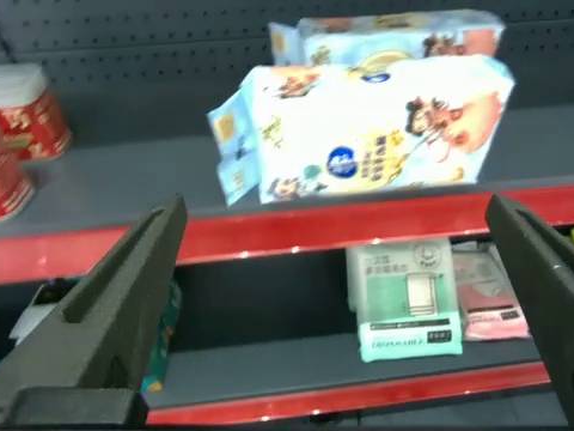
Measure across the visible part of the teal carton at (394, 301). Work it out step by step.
Physical size ~ 17.8 cm
Edges: (351, 305), (455, 296)
Size in the image = sqrt((455 - 351)**2 + (305 - 296)**2) = 104 px
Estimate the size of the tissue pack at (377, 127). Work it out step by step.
Physical size ~ 22.6 cm
Edges: (215, 137), (497, 121)
Size in the image = sqrt((497 - 215)**2 + (137 - 121)**2) = 282 px
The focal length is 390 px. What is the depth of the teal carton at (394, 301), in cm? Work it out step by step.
Distance from the camera = focal length * physical size / size in the image = 390 * 17.8 / 104 = 66.8 cm
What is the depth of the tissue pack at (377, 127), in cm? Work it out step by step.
Distance from the camera = focal length * physical size / size in the image = 390 * 22.6 / 282 = 31.3 cm
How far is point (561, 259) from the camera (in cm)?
10.0
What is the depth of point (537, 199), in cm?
36.9
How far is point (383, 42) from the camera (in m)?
0.39
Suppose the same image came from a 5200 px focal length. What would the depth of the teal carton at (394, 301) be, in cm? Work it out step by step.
Distance from the camera = focal length * physical size / size in the image = 5200 * 17.8 / 104 = 890.0 cm
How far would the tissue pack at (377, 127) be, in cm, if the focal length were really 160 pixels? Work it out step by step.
Distance from the camera = focal length * physical size / size in the image = 160 * 22.6 / 282 = 12.8 cm
